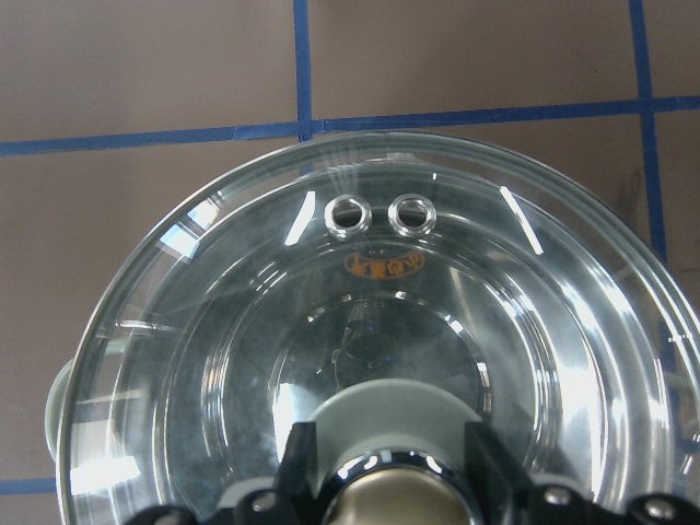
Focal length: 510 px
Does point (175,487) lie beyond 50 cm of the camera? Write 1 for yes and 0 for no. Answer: 0
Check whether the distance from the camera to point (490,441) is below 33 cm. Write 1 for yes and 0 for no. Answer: 1
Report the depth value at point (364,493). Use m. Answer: Around 0.126 m.
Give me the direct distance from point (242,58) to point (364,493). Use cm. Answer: Around 32.1 cm.
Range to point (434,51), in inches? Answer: Around 14.1 in.
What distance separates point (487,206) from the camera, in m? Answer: Around 0.203 m.
